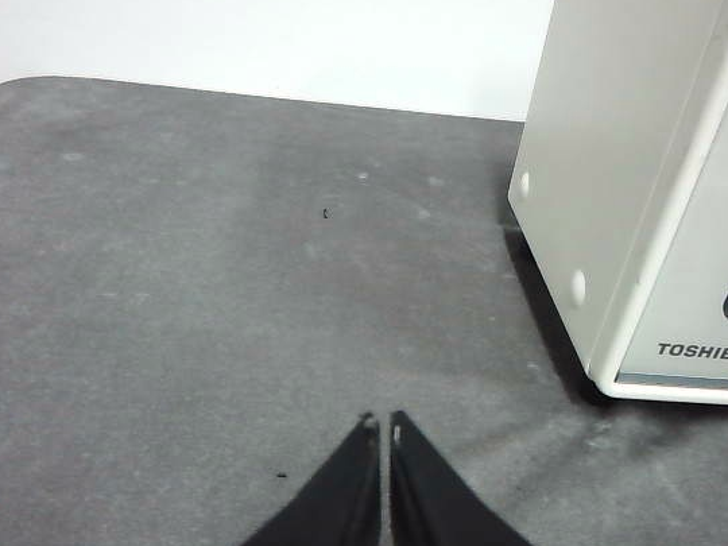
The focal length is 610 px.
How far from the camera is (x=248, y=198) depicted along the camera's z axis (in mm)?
472

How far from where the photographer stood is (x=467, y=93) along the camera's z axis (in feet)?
2.253

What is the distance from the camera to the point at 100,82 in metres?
0.674

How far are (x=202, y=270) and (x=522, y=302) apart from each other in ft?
0.655

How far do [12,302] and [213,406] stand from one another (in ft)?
0.457

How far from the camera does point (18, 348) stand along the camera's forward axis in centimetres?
30.9

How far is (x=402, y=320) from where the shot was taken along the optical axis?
1.163 feet

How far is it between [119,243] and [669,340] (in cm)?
32.3

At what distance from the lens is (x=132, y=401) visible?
0.284m

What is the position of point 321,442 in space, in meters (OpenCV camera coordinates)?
(-0.019, 0.075, 0.271)

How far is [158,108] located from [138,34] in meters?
0.092

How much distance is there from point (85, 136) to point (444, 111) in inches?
14.62

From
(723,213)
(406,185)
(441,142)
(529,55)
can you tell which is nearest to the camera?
(723,213)

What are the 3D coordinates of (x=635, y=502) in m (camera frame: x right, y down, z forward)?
(0.116, 0.098, 0.257)

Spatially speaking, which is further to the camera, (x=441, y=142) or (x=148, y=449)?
(x=441, y=142)

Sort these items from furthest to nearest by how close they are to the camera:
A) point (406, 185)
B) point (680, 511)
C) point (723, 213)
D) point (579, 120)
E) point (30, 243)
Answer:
point (406, 185) > point (30, 243) > point (579, 120) > point (680, 511) > point (723, 213)

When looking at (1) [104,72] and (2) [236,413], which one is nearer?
(2) [236,413]

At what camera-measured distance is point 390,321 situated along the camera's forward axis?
0.352m

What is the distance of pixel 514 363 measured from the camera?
32.9 centimetres

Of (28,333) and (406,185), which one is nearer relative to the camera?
(28,333)

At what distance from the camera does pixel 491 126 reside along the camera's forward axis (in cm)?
67.7

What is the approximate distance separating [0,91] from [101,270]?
1.217 ft

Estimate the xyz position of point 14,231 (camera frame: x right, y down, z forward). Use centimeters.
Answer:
(-22.3, -2.7, 40.1)
